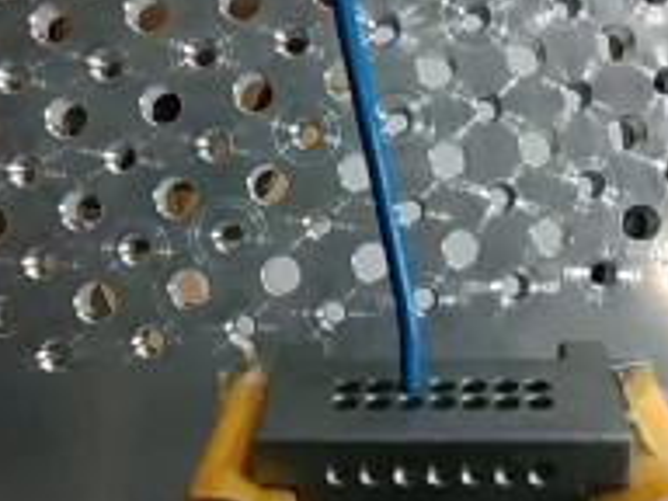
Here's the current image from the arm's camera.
Is the spot at pixel 29,102 less than 9 centimetres away from where the picture was taken?
Answer:
No
Work out how far the spot at pixel 283,200 is from the camera's viewpoint. Use cm. Just the number.
Answer:
22.9
The spot at pixel 558,241 is how far from the spot at pixel 422,154? Use cm. Just the number.
Answer:
3.5
distance camera the spot at pixel 544,36
Use cm. Just the number.
Answer:
22.7
